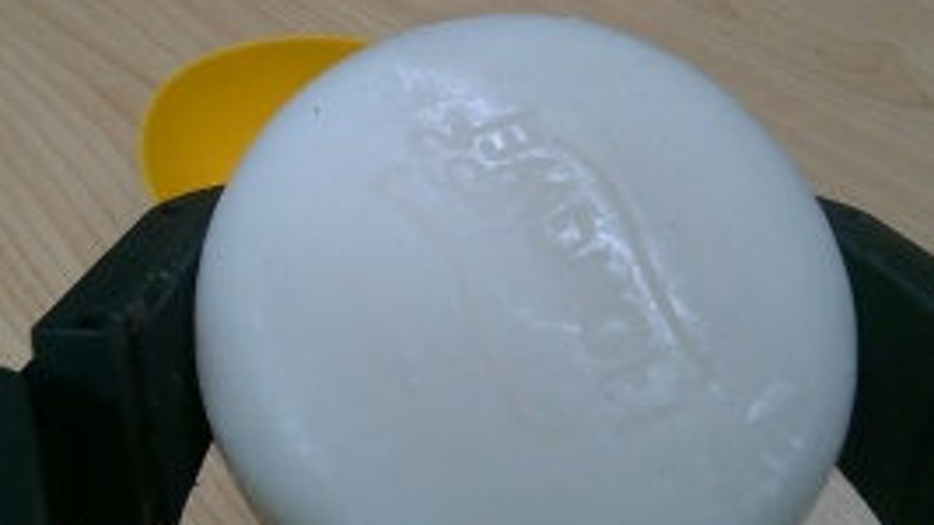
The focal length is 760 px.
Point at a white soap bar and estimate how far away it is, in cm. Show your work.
Location: (526, 306)
Opposite edges: (197, 321), (851, 321)
Apparent size = 851 − 197 = 654 px
Actual size ≈ 6.3 cm
Distance = focal length × actual size ÷ apparent size = 760 × 6.3 ÷ 654 = 7.3 cm
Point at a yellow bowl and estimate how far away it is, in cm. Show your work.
Location: (218, 99)
Opposite edges: (144, 181), (292, 37)
Apparent size = √((292 − 144)² + (181 − 37)²) = 206 px
Actual size ≈ 5.1 cm
Distance = focal length × actual size ÷ apparent size = 760 × 5.1 ÷ 206 = 18.8 cm
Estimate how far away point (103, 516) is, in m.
0.069
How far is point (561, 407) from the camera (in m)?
0.066
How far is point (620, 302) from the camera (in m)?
0.069
